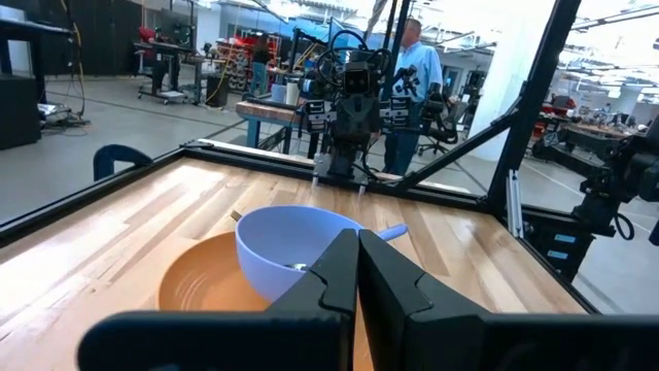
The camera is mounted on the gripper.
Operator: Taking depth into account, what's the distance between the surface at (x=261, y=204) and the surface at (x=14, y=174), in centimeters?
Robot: 281.7 centimeters
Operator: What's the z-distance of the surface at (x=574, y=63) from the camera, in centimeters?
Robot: 440.4 centimeters
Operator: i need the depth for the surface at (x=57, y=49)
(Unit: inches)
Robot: 156.6 inches
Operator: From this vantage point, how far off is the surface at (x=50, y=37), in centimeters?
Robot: 384.7 centimeters
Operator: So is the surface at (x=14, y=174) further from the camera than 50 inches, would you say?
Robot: yes
